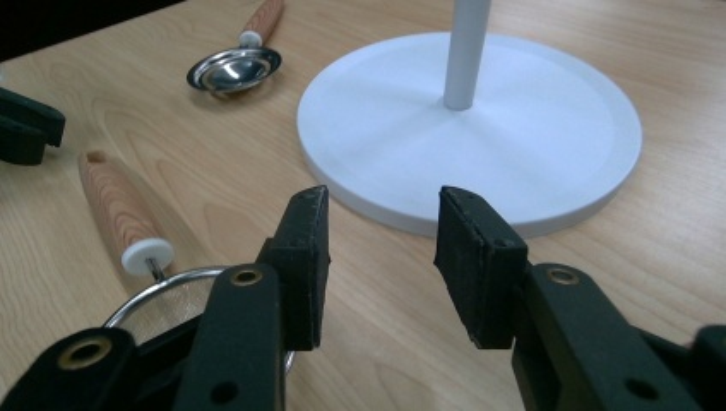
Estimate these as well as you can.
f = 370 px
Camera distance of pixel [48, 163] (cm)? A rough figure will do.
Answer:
About 24 cm
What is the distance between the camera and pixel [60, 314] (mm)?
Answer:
About 165 mm
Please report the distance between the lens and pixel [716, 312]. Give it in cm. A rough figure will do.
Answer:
About 15 cm
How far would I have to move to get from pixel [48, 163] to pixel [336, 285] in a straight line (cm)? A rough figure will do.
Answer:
About 22 cm
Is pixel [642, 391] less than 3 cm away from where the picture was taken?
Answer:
No
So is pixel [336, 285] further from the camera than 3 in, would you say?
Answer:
Yes
